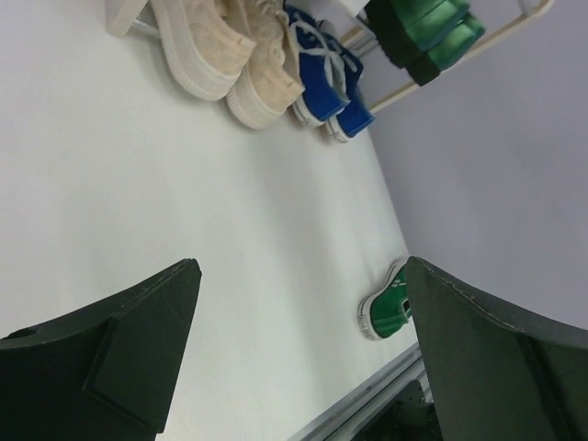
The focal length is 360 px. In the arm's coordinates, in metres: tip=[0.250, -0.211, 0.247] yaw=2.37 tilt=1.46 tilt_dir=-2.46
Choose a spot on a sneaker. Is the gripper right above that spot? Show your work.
Sneaker: pixel (384, 311)
Spot straight below the gripper: (94, 346)
Gap right in the picture ≈ 0.388 m
Gap up in the picture ≈ 0.107 m
Picture right, in the arm's axes = (cos(yaw), sin(yaw)) = (cos(2.37), sin(2.37)) = (-0.717, 0.697)
Picture up, in the arm's axes = (-sin(yaw), cos(yaw)) = (-0.697, -0.717)
Move = gap right × picture right + gap up × picture up = 0.388 × (-0.717, 0.697) + 0.107 × (-0.697, -0.717) = (-0.353, 0.194) m
Goal = tip + move = (0.250, -0.211) + (-0.353, 0.194) = (-0.103, -0.017) m
Length of the move = √((-0.353)² + 0.194²) = 0.403 m
Lined up (within 0.02 m)? 0.403 ≥ 0.02, so no
